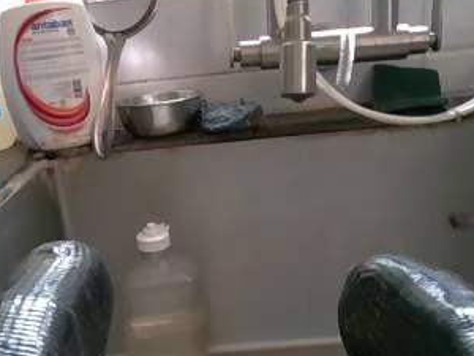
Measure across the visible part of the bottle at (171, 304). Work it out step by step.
Physical span ≈ 6.5 cm
Edge pixels: (128, 308), (201, 302)
Apparent span = √((201 - 128)² + (308 - 302)²) = 73 px
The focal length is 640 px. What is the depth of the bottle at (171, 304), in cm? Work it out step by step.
Depth = focal length × physical span / apparent span = 640 × 6.5 / 73 = 57.0 cm
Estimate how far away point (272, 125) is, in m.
0.58
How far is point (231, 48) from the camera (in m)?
0.60
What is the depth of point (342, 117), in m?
0.57
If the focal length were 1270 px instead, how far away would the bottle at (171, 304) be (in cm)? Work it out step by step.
Depth = focal length × physical span / apparent span = 1270 × 6.5 / 73 = 113.1 cm
